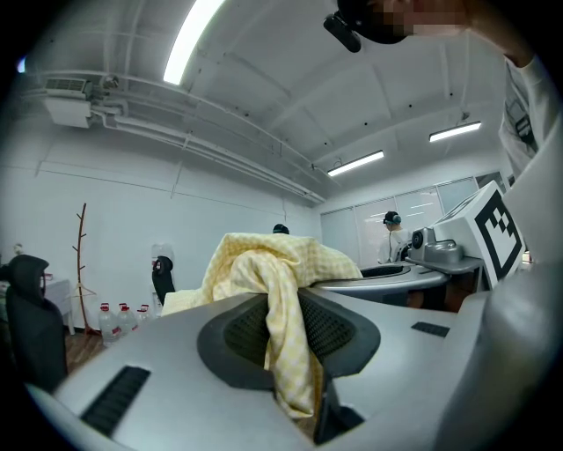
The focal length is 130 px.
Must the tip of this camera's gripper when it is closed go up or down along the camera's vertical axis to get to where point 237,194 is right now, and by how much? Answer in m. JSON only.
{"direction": "up", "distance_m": 0.654}

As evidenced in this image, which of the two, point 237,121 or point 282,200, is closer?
point 237,121

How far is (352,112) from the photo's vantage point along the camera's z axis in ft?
6.493

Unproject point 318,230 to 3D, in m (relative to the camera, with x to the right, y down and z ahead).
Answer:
(1.124, 0.187, 4.087)

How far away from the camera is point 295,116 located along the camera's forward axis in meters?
2.212

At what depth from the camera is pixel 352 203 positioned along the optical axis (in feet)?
11.166

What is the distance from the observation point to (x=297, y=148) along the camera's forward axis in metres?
3.121

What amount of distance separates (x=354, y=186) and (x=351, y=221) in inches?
39.60

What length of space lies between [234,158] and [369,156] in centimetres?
242.3

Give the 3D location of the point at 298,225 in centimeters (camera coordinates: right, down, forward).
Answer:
(46.2, 4.3, 371.0)

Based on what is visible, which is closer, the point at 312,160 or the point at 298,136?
the point at 298,136

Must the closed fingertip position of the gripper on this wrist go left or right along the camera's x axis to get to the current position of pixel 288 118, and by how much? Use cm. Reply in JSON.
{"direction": "right", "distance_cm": 12.7}

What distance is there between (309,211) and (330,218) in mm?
753

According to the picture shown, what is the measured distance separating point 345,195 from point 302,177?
4.430 ft

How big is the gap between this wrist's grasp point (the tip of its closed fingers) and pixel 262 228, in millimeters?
2723

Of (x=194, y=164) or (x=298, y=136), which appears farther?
(x=298, y=136)

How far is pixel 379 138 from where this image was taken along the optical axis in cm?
240.2

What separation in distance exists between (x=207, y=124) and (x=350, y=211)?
394.1 centimetres

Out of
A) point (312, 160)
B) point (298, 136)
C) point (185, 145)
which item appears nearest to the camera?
point (185, 145)

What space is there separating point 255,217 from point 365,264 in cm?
291.7

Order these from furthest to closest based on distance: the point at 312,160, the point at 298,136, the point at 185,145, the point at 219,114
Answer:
the point at 312,160, the point at 298,136, the point at 219,114, the point at 185,145

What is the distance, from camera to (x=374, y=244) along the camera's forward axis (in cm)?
288.7

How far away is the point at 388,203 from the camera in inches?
107.97

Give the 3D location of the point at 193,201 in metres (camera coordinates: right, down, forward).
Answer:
(-1.425, -0.374, 1.901)

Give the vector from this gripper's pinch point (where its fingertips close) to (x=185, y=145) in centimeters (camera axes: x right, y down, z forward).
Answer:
(-139.7, -118.1, 137.7)

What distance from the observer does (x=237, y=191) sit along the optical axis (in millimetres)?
2524

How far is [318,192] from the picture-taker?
4109mm
